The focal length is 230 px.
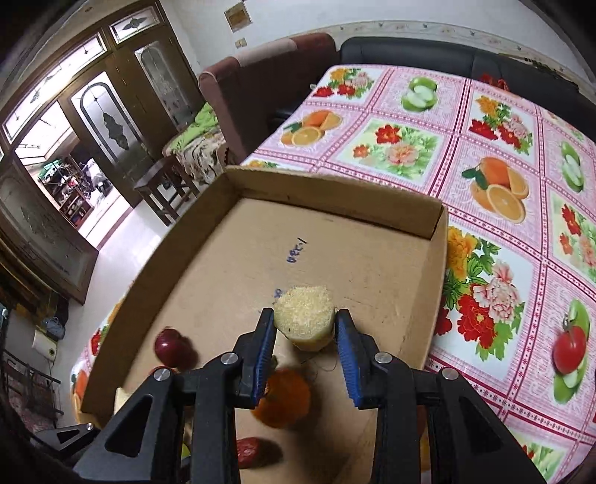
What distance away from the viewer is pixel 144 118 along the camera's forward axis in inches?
73.90

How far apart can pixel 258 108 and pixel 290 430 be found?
1.306m

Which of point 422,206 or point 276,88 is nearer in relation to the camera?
point 422,206

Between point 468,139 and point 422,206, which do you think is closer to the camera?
point 422,206

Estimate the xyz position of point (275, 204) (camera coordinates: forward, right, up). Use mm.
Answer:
(212, -28, 49)

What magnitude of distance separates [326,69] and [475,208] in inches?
61.50

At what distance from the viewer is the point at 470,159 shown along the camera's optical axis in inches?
7.08

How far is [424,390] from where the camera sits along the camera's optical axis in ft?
0.200

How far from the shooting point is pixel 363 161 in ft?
0.719

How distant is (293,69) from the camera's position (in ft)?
3.310

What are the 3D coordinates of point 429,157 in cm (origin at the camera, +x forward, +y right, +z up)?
(19.6, 13.0, 10.2)

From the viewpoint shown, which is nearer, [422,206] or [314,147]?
[422,206]

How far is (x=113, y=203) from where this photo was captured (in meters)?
2.716

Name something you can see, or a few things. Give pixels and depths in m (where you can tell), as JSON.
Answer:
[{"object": "patterned bench cloth", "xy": [503, 185]}, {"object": "brown armchair", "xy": [261, 63], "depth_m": 0.857}, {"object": "dark plum", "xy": [170, 344], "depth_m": 0.129}]

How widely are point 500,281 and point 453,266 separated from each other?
0.042 m

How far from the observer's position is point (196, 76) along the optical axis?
2077mm

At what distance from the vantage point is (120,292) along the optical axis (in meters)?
1.453

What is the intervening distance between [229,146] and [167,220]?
915 mm
